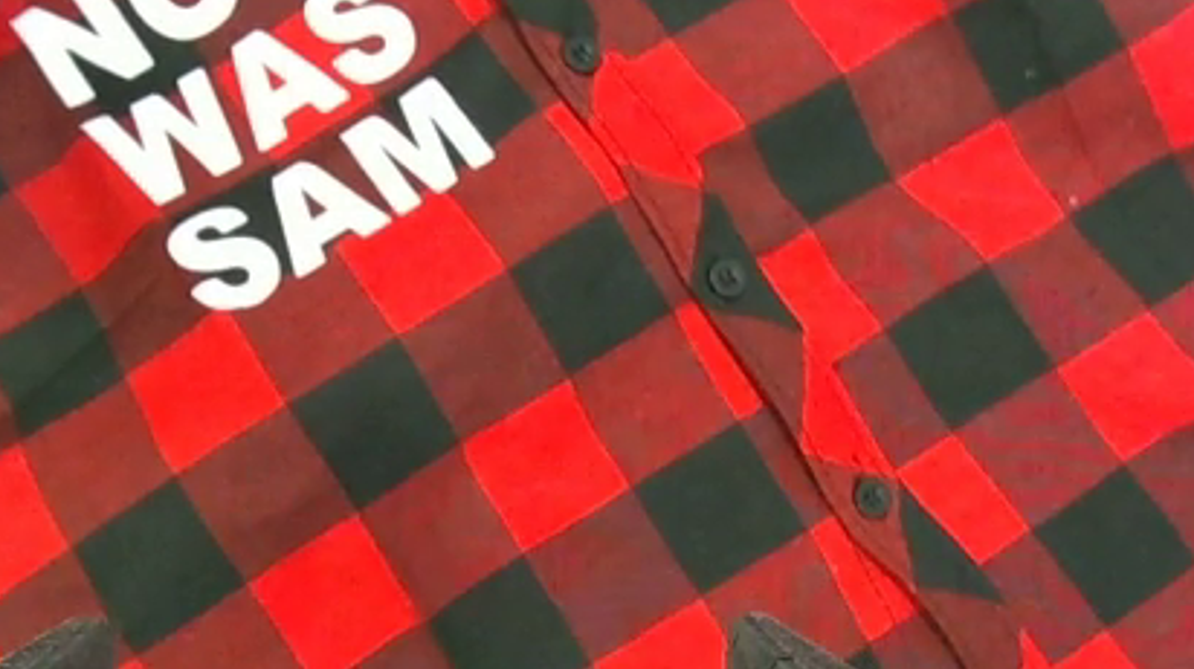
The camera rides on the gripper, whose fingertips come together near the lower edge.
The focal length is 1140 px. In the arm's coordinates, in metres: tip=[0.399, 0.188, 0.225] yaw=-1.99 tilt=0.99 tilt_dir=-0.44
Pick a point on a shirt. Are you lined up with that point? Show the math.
Shirt: pixel (470, 244)
Going straight down, the gripper lands at: (423, 636)
Gap right in the picture ≈ 0.016 m
Gap up in the picture ≈ 0.117 m
Picture right, in the arm's axes = (cos(yaw), sin(yaw)) = (cos(-1.99), sin(-1.99)) = (-0.407, -0.913)
Picture up, in the arm's axes = (-sin(yaw), cos(yaw)) = (0.913, -0.407)
Move = gap right · picture right + gap up · picture up = 0.016 · (-0.407, -0.913) + 0.117 · (0.913, -0.407) = (0.100, -0.062) m
Goal = tip + move = (0.399, 0.188) + (0.100, -0.062) = (0.499, 0.126) m
Distance to move = √(0.100² + (-0.062)²) = 0.118 m
Lined up (within 0.02 m)? 0.118 ≥ 0.02, so no
